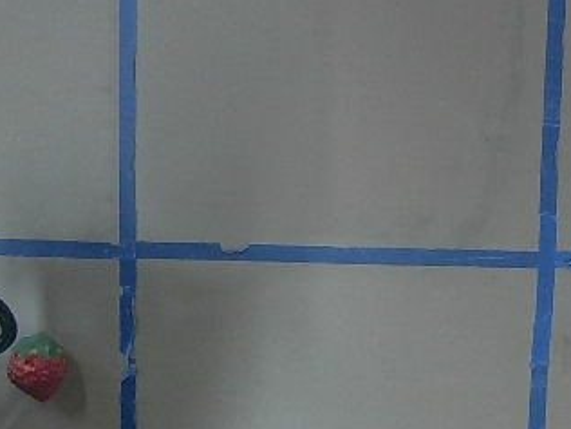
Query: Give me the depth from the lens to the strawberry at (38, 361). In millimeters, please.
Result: Looks like 468 millimeters.
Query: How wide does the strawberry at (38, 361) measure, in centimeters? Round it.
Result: 3 centimeters or so.
